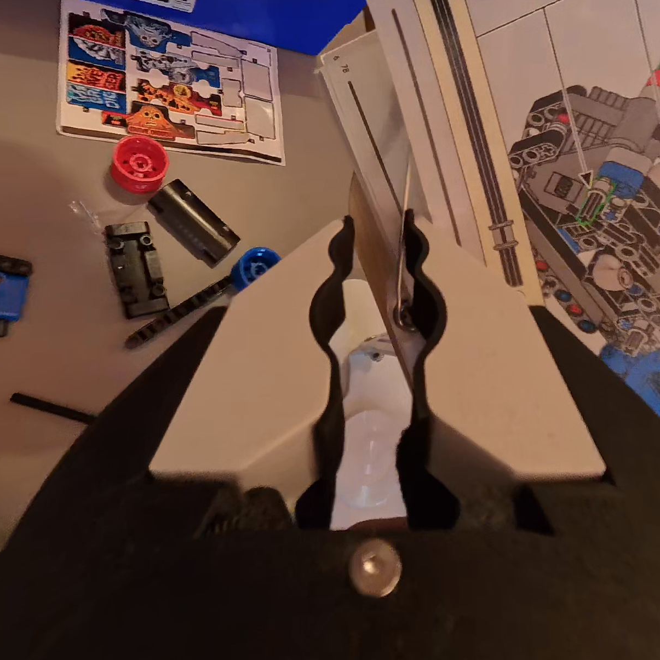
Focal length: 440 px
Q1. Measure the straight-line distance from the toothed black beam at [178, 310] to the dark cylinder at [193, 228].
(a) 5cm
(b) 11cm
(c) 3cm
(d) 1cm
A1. (a) 5cm

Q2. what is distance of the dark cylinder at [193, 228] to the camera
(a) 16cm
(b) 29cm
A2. (b) 29cm

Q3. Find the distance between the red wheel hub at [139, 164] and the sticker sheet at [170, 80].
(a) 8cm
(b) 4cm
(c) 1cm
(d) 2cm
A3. (a) 8cm

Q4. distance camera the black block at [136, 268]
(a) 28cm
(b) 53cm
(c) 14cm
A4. (a) 28cm

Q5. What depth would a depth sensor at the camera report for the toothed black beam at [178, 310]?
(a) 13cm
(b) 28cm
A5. (b) 28cm

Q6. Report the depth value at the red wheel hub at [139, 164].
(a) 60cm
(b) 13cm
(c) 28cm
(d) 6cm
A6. (c) 28cm

